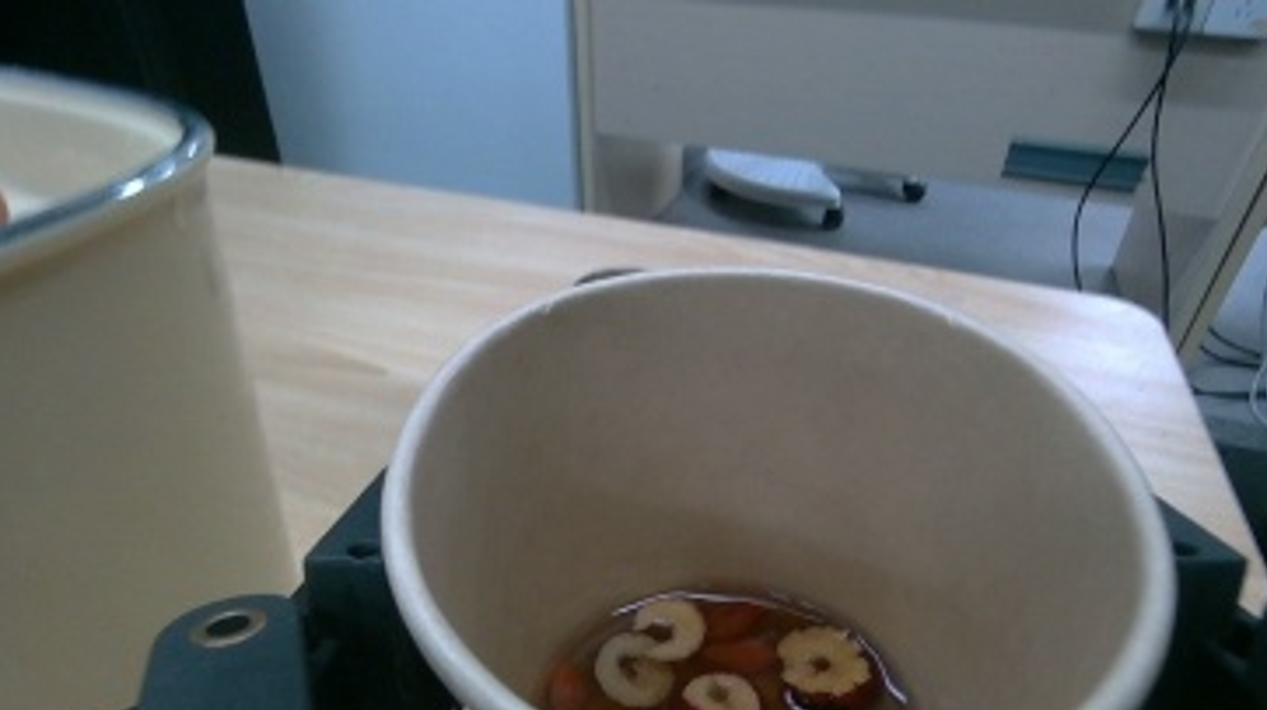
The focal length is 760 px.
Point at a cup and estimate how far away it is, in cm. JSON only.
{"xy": [771, 578], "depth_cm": 13.3}
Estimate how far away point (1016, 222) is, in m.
1.958
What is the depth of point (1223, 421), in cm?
135.8
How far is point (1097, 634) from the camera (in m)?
0.070
